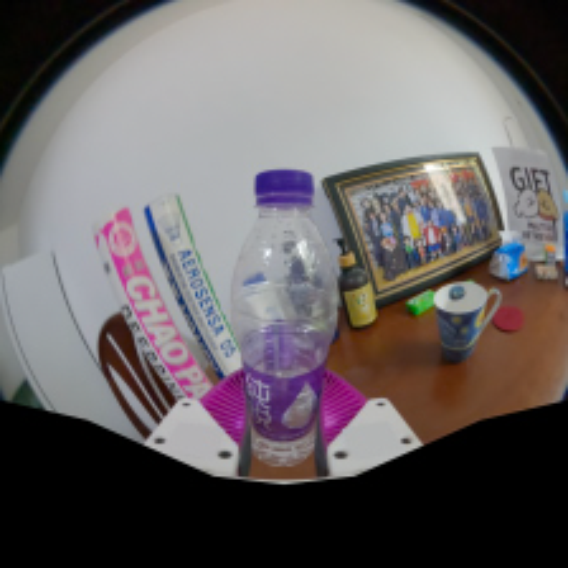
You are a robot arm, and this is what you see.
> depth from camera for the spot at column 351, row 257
Approx. 44 centimeters.
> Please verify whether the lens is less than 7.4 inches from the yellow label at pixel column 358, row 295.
No.
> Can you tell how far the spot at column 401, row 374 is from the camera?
Approx. 30 centimeters.
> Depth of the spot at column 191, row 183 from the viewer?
Approx. 53 centimeters.
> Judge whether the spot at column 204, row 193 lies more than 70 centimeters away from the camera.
No.
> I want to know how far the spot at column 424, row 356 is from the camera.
Approx. 31 centimeters.
